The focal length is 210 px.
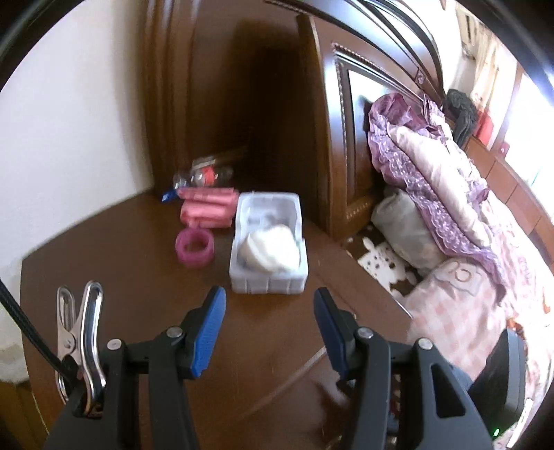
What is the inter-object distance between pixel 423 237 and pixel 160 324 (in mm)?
403

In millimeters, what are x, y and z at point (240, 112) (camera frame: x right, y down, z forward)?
(-44, -198, 297)

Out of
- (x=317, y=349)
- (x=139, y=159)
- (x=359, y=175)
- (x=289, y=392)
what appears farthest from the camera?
(x=359, y=175)

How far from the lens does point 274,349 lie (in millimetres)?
177

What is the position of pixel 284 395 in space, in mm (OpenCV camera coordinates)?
(14, 139, 148)

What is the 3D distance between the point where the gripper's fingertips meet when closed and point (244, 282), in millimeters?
76

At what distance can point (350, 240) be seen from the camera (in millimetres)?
365

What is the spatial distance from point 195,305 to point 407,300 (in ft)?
0.965

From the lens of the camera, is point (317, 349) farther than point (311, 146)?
No

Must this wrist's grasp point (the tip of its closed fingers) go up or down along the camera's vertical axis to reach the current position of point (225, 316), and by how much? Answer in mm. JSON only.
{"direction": "down", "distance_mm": 42}

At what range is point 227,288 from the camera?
21.2 centimetres

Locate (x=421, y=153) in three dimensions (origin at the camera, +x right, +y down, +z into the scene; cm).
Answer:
(28.2, -15.4, 29.6)

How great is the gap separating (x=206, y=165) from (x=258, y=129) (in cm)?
10.2

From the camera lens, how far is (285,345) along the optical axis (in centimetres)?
18.1

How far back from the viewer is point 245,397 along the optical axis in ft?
0.467

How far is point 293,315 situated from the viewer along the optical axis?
0.665 ft

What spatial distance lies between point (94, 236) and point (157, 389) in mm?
277

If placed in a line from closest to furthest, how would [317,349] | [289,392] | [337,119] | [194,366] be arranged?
[194,366] < [289,392] < [317,349] < [337,119]

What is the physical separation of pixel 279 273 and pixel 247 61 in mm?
295

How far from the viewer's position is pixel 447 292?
0.750ft

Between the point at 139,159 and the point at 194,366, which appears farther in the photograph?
the point at 139,159

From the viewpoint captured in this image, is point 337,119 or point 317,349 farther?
point 337,119

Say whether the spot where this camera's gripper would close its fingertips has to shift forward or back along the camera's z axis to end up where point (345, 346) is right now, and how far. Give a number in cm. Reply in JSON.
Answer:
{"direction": "back", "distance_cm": 6.4}

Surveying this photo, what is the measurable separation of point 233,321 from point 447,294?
30.5 cm

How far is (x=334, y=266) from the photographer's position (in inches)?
9.91

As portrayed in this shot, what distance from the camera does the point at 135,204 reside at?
0.896 feet

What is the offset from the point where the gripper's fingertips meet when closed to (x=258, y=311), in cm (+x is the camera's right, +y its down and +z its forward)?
(-0.9, 3.9, 7.0)
